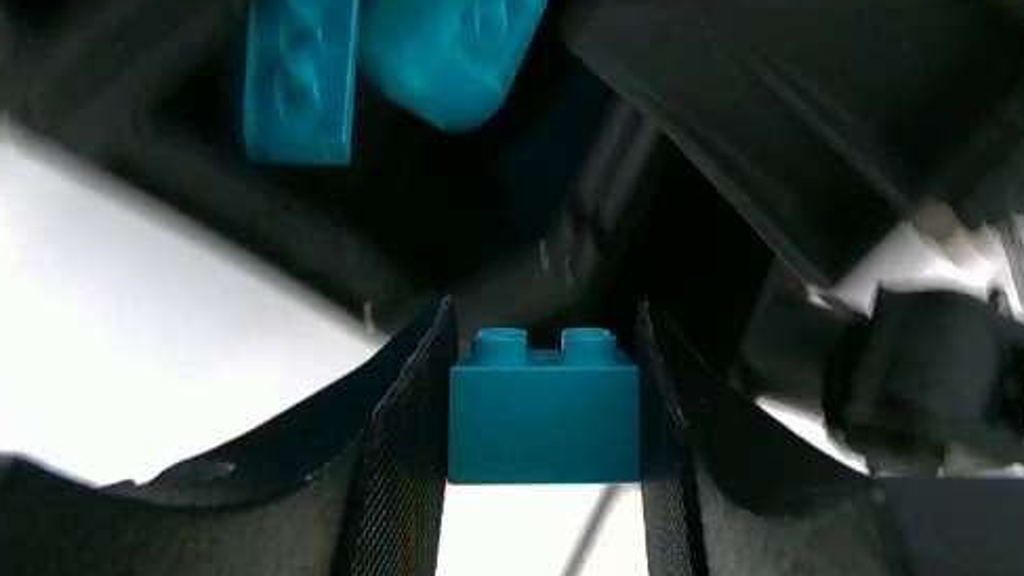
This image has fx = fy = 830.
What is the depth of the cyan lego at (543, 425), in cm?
12.8
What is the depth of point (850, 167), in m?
0.16
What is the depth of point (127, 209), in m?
0.22
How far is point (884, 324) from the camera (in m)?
0.39
